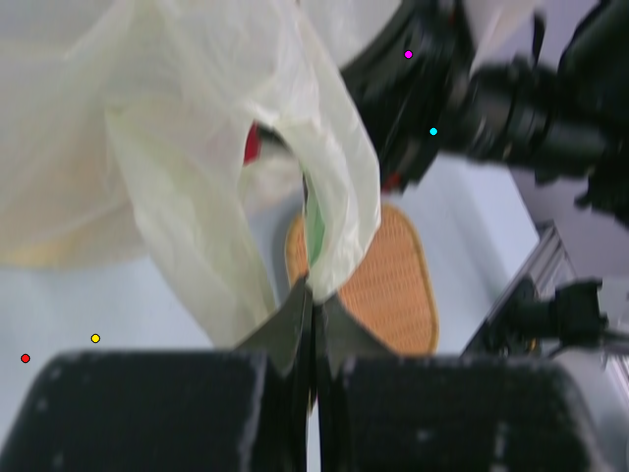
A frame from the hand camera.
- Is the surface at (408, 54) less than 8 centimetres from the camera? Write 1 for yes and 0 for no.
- 0
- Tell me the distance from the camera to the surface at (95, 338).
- The camera is 26 centimetres from the surface at (95, 338).
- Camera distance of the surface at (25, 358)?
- Somewhere near 24 centimetres.
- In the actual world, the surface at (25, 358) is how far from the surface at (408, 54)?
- Looks like 28 centimetres.
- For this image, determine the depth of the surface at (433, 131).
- 20 centimetres or so.
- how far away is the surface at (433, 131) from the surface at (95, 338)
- Just about 26 centimetres.
